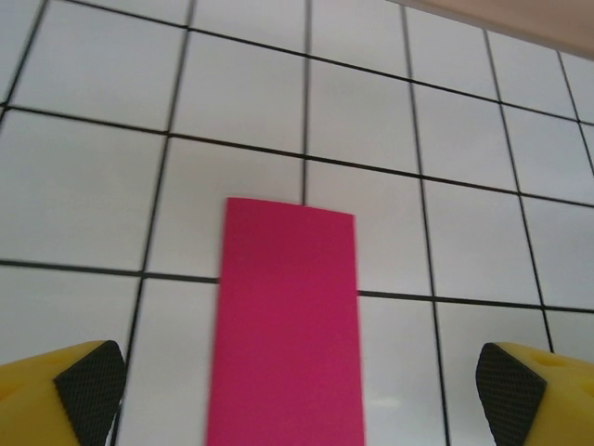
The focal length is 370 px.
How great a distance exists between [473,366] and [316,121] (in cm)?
21.5

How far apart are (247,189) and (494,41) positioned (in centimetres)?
33.2

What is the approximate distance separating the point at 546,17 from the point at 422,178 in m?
0.288

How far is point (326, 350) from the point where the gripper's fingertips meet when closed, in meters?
0.147

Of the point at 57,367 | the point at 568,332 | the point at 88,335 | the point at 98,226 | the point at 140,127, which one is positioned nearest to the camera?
the point at 57,367

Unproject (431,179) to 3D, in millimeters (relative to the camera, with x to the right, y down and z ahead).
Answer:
(113, -38, 305)

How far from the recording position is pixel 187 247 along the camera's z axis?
23.2 cm

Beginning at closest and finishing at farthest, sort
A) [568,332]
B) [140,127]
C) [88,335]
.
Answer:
[88,335] < [140,127] < [568,332]

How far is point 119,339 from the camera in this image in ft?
0.672

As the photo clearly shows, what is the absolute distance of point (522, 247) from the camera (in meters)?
0.305

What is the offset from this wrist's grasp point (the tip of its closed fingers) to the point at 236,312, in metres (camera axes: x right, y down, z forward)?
(-0.038, 0.020, 0.132)

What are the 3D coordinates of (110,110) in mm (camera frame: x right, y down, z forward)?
(-127, -79, 250)

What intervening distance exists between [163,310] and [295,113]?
0.575 feet

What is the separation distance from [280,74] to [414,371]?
0.245m

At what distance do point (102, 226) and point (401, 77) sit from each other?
0.916 ft

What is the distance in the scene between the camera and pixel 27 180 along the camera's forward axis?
0.221 meters

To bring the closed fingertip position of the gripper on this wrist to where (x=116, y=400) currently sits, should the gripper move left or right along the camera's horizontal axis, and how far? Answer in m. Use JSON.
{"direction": "left", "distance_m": 0.046}

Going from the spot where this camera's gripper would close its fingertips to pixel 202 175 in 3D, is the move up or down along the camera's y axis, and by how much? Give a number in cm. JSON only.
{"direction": "up", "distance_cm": 6.8}

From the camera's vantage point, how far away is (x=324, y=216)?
0.870ft

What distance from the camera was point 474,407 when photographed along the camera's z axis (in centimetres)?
24.6

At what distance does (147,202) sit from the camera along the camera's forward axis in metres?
0.235

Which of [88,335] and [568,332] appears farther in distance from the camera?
[568,332]

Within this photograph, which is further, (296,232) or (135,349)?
(296,232)

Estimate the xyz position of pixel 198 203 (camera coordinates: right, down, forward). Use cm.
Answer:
(-6.4, -1.4, 24.4)

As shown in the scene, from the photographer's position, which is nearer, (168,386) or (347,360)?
(168,386)

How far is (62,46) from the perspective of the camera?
25.7 cm

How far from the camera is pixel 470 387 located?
0.818 feet
